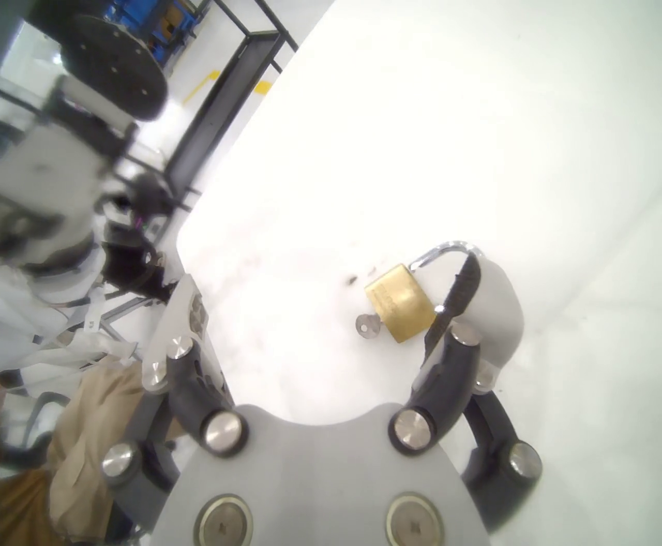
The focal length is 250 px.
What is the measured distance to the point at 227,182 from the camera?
1.301 ft

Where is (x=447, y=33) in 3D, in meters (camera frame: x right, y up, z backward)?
(0.113, 0.219, -0.227)

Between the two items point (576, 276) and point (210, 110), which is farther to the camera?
point (210, 110)

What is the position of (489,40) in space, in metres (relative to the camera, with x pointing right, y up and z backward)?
(0.137, 0.190, -0.200)

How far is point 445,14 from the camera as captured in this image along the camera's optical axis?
234 mm

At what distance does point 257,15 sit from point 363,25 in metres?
2.65

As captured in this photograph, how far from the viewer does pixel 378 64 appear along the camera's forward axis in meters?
0.27

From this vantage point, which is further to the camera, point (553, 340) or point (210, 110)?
point (210, 110)

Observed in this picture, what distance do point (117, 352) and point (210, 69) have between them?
7.320ft

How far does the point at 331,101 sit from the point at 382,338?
281mm

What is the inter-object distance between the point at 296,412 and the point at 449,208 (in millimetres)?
208

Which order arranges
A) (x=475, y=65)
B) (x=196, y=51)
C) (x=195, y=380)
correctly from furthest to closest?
(x=196, y=51), (x=475, y=65), (x=195, y=380)

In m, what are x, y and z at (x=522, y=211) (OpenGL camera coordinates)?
(0.124, 0.032, -0.156)

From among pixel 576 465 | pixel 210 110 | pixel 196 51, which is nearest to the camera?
pixel 576 465

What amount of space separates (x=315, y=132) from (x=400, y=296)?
233 millimetres

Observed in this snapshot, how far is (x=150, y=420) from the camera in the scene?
0.07 meters

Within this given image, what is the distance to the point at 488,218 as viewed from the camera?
0.547 feet

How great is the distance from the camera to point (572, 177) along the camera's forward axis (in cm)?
14.4

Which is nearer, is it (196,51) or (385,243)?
(385,243)

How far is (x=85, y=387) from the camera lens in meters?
0.67

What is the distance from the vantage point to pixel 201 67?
2.14 metres

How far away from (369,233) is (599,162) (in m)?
0.16

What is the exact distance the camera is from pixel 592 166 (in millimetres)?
139
